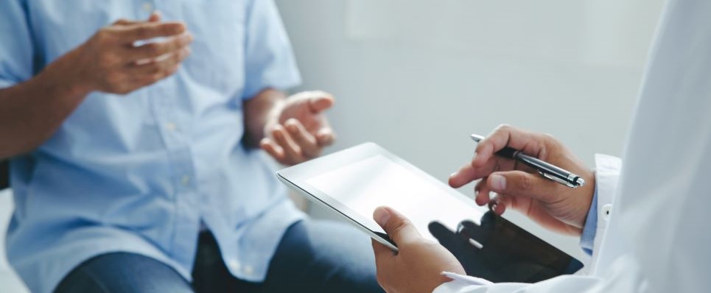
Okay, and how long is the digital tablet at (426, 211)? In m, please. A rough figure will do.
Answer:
0.27 m end to end.
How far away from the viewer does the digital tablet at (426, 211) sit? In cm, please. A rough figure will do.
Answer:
Around 72 cm.
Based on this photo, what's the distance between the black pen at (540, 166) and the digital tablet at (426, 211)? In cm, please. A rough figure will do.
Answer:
My estimate is 11 cm.
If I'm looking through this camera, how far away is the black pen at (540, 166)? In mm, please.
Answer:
697 mm, roughly.
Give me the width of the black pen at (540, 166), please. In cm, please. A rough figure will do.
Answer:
Best guess: 1 cm.
